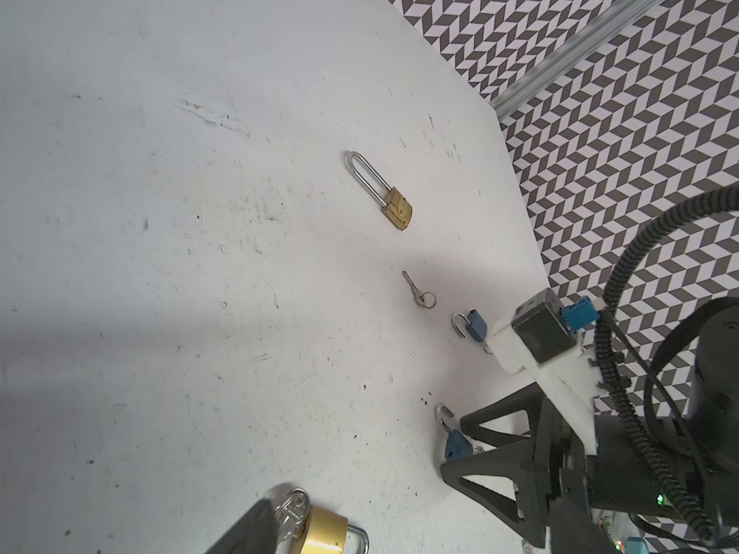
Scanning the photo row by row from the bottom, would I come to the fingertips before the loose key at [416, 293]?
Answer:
Yes.
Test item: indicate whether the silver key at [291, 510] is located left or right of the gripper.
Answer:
Left.
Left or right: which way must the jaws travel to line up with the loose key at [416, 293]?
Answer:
Right.
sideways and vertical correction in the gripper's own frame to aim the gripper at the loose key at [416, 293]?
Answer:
Right: 1.1cm, then down: 2.8cm.
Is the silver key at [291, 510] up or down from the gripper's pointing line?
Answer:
Down.
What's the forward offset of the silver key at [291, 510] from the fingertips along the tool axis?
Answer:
4.9cm.
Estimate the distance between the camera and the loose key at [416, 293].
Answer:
30.6cm.
